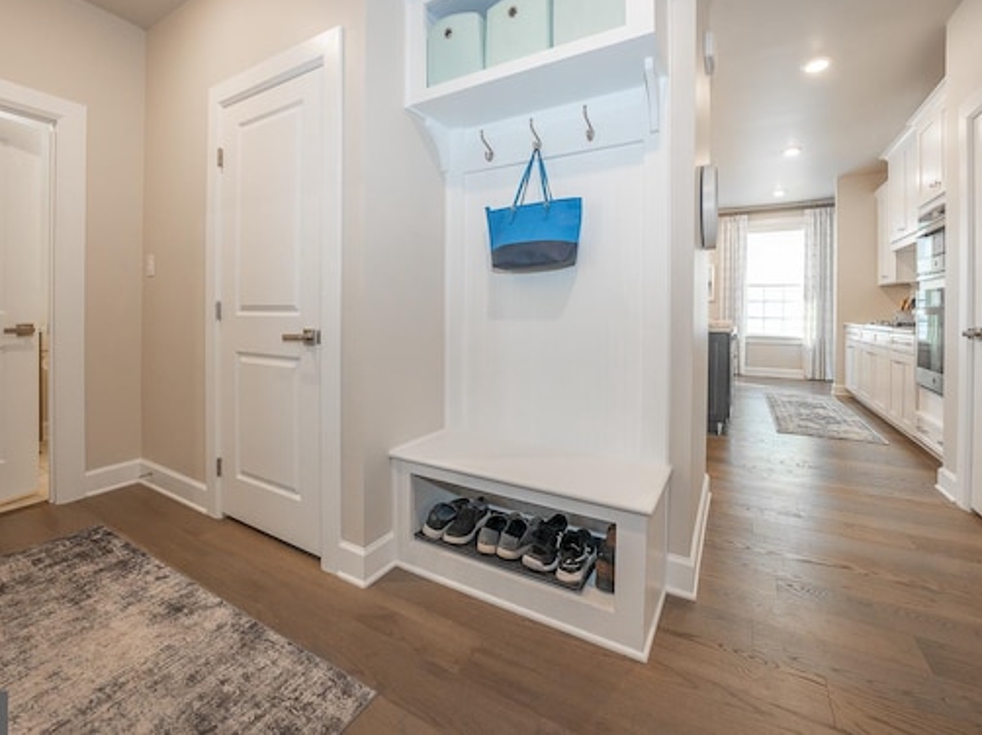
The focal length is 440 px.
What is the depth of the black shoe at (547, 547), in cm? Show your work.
Edge pixels: (553, 514), (537, 572)
Real size parallel to the image plane: about 21.5 cm
Size in the image = sqrt((553 - 537)^2 + (572 - 514)^2) = 60 px
Distance from the camera = focal length * real size / size in the image = 440 * 21.5 / 60 = 157.7 cm
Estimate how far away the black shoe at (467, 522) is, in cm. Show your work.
Edge pixels: (483, 498), (450, 545)
Real size parallel to the image plane: about 21.9 cm
Size in the image = sqrt((483 - 450)^2 + (545 - 498)^2) = 57 px
Distance from the camera = focal length * real size / size in the image = 440 * 21.9 / 57 = 169.1 cm
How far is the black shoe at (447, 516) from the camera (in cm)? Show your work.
Edge pixels: (457, 497), (428, 538)
Real size parallel to the image plane: about 20.4 cm
Size in the image = sqrt((457 - 428)^2 + (538 - 497)^2) = 50 px
Distance from the camera = focal length * real size / size in the image = 440 * 20.4 / 50 = 179.5 cm
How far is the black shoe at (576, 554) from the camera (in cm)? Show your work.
Edge pixels: (583, 528), (572, 587)
Real size parallel to the image plane: about 20.6 cm
Size in the image = sqrt((583 - 572)^2 + (587 - 528)^2) = 60 px
Distance from the camera = focal length * real size / size in the image = 440 * 20.6 / 60 = 151.1 cm
